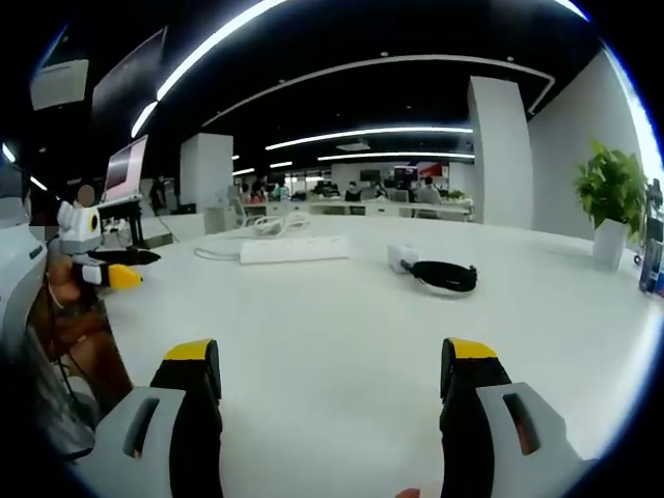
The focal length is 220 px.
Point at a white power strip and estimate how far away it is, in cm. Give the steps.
Pixel: (316, 248)
Endpoints: (239, 252), (349, 247)
Apparent size = sqrt((349 - 239)**2 + (252 - 247)**2) = 110 px
Actual size ~ 20.5 cm
Depth = focal length * actual size / apparent size = 220 * 20.5 / 110 = 41.0 cm
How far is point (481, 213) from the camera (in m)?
2.58
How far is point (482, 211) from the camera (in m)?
2.54
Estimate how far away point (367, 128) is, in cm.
426.7
